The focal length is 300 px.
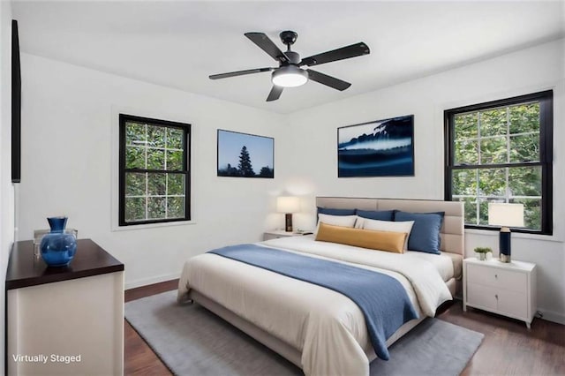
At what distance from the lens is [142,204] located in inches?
155

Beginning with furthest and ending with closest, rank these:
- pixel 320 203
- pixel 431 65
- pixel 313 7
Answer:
pixel 320 203 > pixel 431 65 > pixel 313 7

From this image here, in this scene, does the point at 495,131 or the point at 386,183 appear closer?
the point at 495,131

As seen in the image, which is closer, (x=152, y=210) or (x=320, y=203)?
(x=152, y=210)

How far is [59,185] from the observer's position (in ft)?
10.6

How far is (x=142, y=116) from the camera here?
3.85 meters

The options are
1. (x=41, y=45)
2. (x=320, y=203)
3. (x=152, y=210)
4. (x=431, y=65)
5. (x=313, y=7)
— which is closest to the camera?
(x=313, y=7)

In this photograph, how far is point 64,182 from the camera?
3258mm

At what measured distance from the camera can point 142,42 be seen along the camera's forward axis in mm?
2836

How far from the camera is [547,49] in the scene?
9.50 ft

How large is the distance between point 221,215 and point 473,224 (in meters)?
3.40

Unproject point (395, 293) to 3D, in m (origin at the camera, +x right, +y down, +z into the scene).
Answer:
(0.83, 0.78, 2.20)

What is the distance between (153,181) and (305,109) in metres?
2.79

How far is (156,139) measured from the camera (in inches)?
161

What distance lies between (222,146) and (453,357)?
383 centimetres

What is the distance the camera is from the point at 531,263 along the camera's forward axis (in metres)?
2.96

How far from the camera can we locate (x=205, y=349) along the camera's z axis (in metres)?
2.35

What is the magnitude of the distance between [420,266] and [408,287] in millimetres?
392

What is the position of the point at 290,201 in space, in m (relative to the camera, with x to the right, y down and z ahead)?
(0.15, 0.24, 5.17)

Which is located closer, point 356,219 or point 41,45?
point 41,45

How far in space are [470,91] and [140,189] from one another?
4.19 metres

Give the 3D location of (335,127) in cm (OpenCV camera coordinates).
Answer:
(84, -97, 480)

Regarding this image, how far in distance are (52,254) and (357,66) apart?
3246 millimetres
